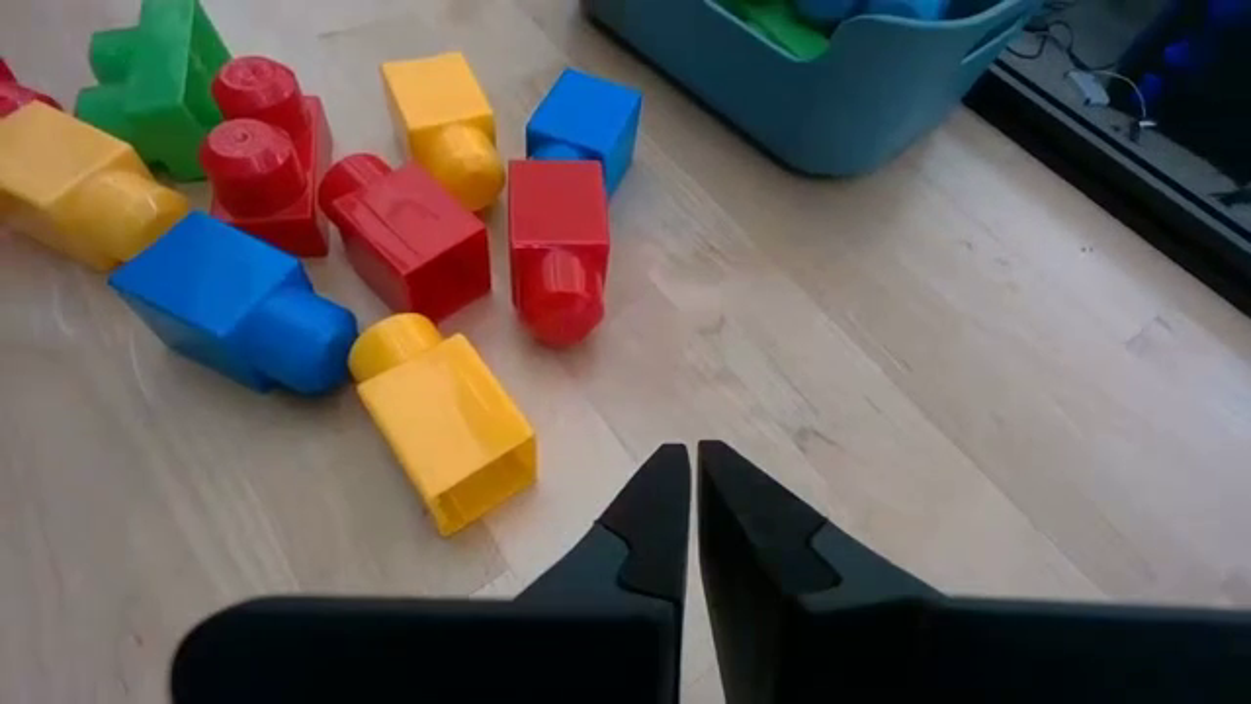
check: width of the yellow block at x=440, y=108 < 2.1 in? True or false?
True
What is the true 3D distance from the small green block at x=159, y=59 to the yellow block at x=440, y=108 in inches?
3.8 in
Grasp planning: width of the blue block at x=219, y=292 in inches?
1.5 in
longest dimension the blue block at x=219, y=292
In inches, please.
2.4 in
